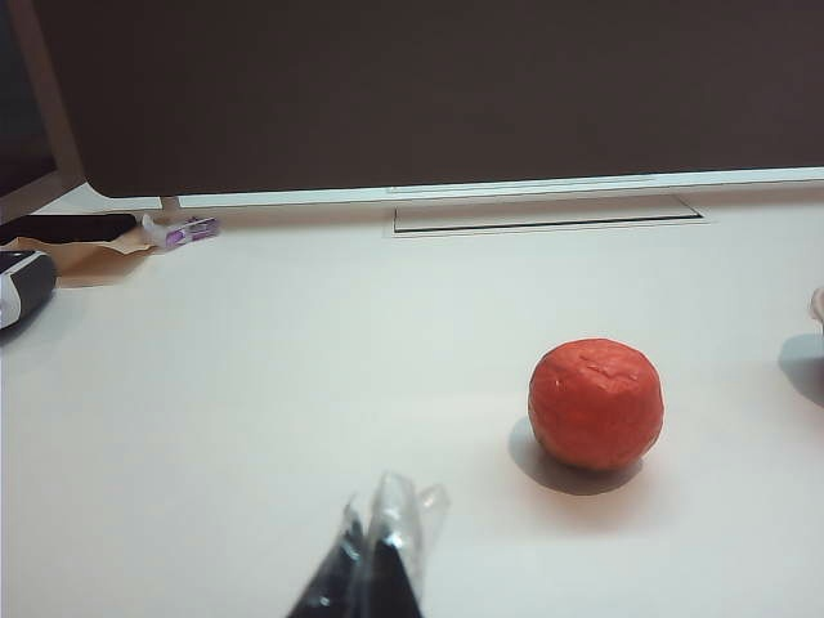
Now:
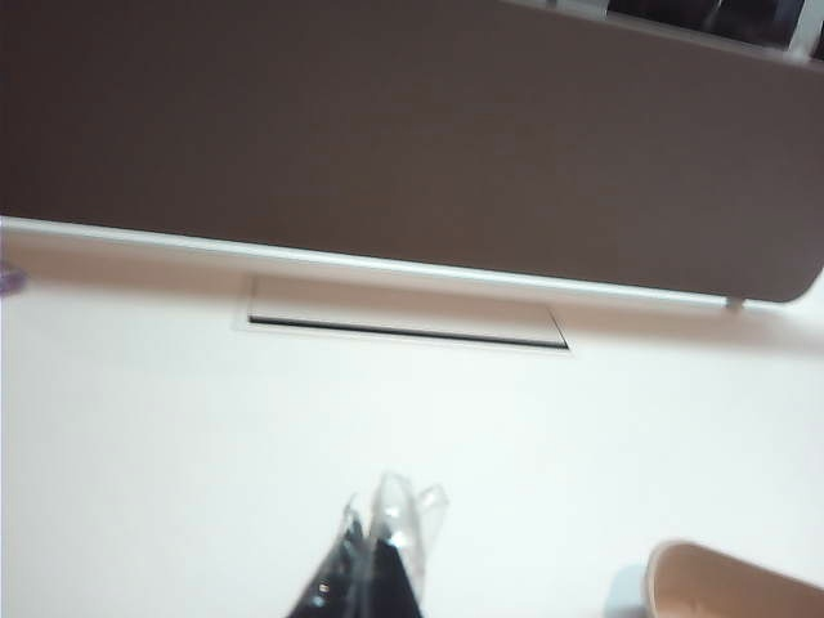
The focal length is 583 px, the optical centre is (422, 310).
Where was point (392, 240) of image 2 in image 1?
[510, 157]
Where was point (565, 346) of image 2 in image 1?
[699, 216]
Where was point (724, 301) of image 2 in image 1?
out of view
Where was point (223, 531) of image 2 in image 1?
[401, 336]
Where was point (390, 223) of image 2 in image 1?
[507, 140]
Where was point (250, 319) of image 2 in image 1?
[395, 231]
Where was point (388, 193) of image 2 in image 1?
[500, 110]
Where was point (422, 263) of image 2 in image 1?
[543, 177]
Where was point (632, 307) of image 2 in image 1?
[768, 186]
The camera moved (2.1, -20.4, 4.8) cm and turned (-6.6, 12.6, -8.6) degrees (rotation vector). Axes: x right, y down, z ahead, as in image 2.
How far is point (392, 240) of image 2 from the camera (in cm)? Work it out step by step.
In image 1: (510, 157)
Lens distortion: small
Without the rotation = (510, 157) rotated by (6.6, -12.6, 8.6) degrees = (410, 91)
Parallax in y = 91 - 240 = -149 px
Pixels from centre = 91 - 310 = -219 px
Depth = (focal length · move down - pixels from centre · move ahead) / parallax = (583 · (-20.4) - (-219) · 4.8) / (-149) = (-11893.2 - (-1051.2)) / (-149) = -10842 / (-149) = 72.8 cm
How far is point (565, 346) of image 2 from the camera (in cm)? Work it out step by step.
In image 1: (699, 216)
Lens distortion: small
Without the rotation = (699, 216) rotated by (6.6, -12.6, 8.6) degrees = (574, 187)
Parallax in y = 187 - 346 = -159 px
Pixels from centre = 187 - 310 = -123 px
Depth = (focal length · move down - pixels from centre · move ahead) / parallax = (583 · (-20.4) - (-123) · 4.8) / (-159) = (-11893.2 - (-590.4)) / (-159) = -11302.8 / (-159) = 71.1 cm
